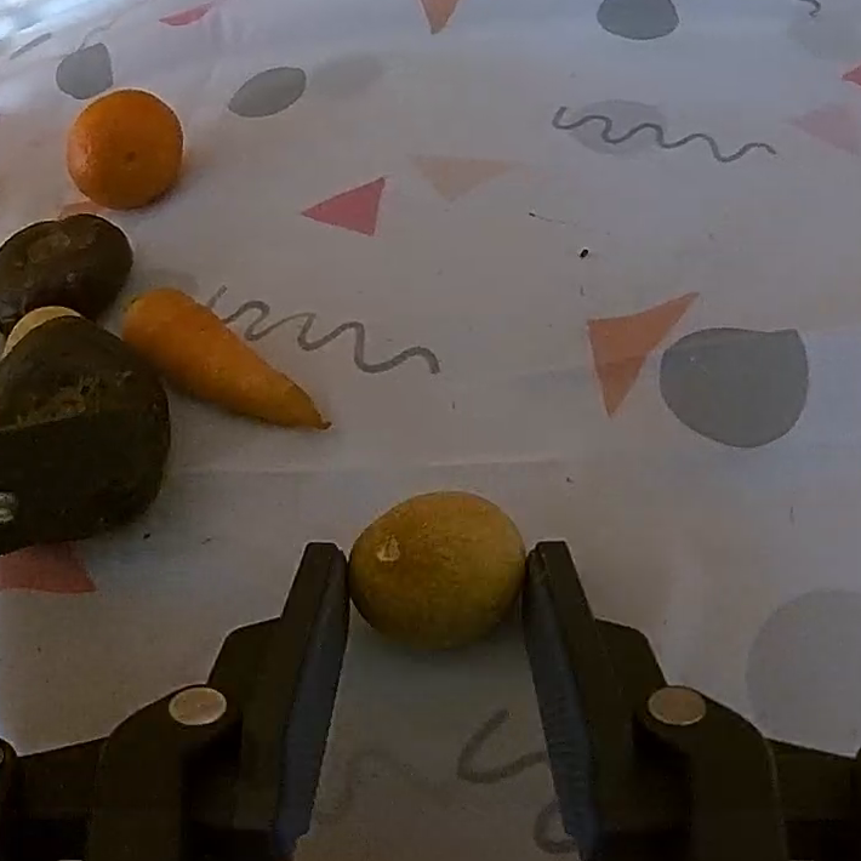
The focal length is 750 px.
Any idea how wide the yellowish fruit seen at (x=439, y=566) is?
2.7 cm.
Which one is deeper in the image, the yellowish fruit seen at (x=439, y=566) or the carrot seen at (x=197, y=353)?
The carrot.
